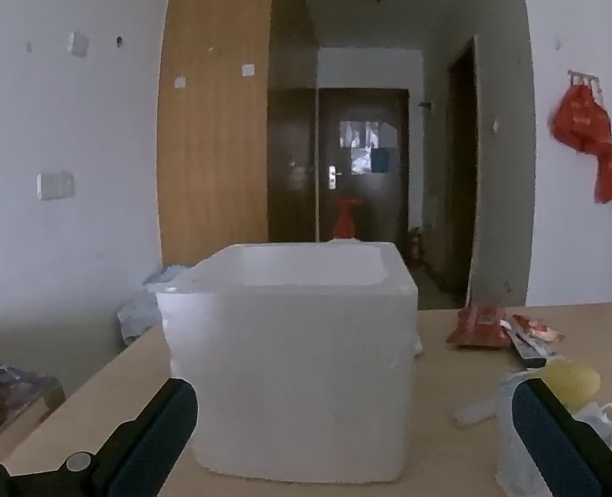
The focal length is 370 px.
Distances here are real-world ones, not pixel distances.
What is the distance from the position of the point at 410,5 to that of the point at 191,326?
3285 mm

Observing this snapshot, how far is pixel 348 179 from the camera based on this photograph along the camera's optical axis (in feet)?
13.327

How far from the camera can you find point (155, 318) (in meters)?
1.361

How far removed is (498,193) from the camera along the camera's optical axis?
192.1 centimetres

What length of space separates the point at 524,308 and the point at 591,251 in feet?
4.387

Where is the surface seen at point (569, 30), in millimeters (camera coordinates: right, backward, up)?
(1258, -1281, 1134)

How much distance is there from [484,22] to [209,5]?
1.653m

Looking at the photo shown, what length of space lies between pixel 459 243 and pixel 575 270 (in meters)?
1.218

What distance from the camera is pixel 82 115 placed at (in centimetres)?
114.1

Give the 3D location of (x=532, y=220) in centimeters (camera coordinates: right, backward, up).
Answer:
(104.8, -151.1, 14.5)

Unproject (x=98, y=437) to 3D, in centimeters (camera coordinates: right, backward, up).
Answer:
(-21.4, -29.5, -18.0)

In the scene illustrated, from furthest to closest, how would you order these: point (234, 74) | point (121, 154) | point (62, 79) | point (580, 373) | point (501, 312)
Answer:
1. point (234, 74)
2. point (121, 154)
3. point (62, 79)
4. point (501, 312)
5. point (580, 373)

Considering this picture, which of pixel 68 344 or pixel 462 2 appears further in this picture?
pixel 462 2

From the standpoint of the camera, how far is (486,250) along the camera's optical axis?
2.115 m

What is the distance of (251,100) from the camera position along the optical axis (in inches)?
64.93

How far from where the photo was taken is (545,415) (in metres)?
0.070

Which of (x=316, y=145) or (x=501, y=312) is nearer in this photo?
(x=501, y=312)

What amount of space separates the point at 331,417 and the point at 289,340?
6.3 centimetres

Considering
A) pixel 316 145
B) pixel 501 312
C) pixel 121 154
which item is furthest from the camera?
pixel 316 145

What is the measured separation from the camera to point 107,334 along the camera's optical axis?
1324 mm

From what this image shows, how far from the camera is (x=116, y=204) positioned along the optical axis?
1422mm

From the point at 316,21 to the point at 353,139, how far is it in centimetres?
139.3

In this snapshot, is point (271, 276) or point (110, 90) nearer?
point (271, 276)
